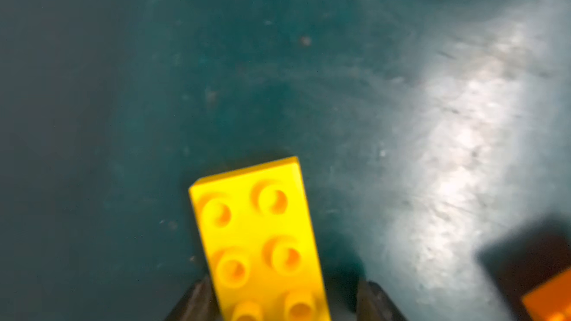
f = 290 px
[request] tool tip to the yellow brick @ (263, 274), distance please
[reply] Around 2cm, I'd say.
